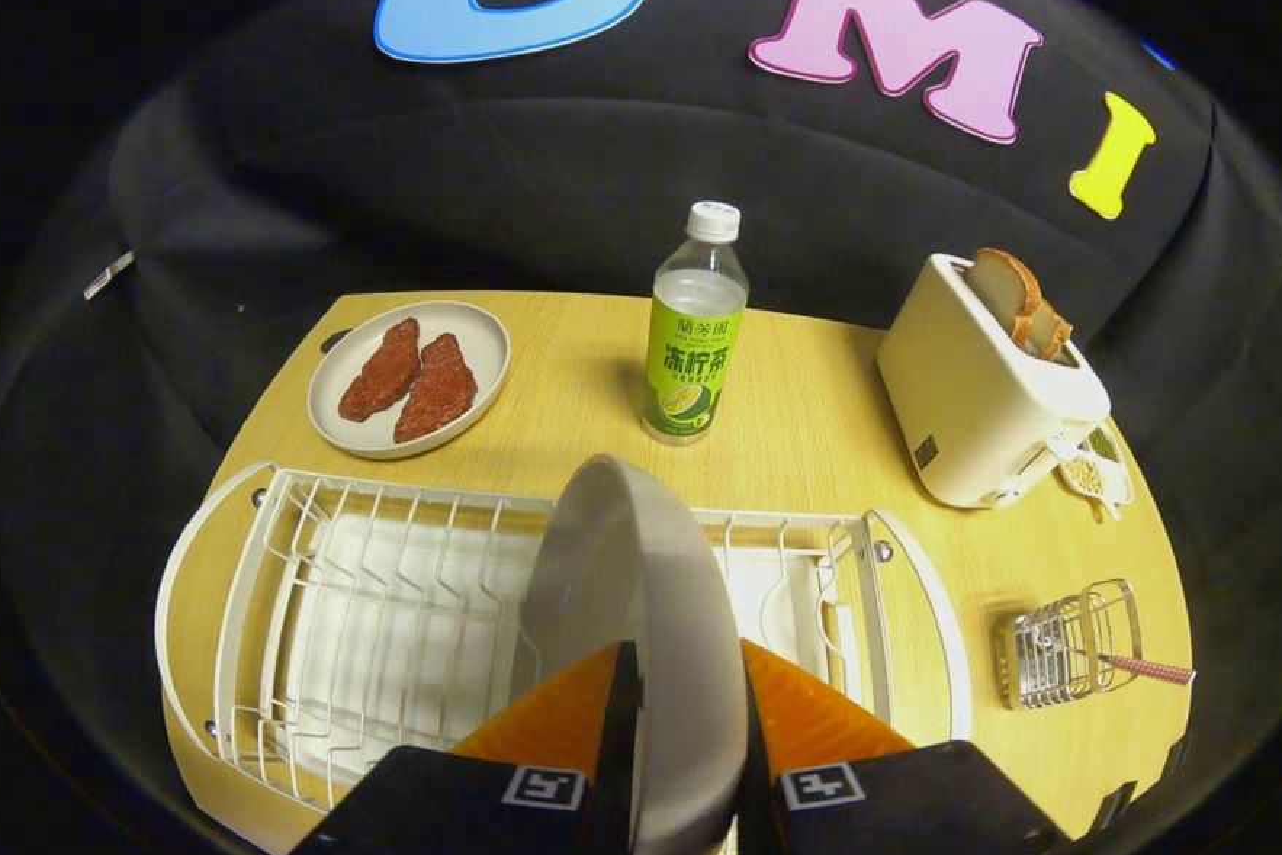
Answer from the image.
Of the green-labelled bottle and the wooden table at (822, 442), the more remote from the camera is the wooden table.
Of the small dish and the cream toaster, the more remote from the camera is the small dish.
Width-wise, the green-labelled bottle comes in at 2.2 inches.
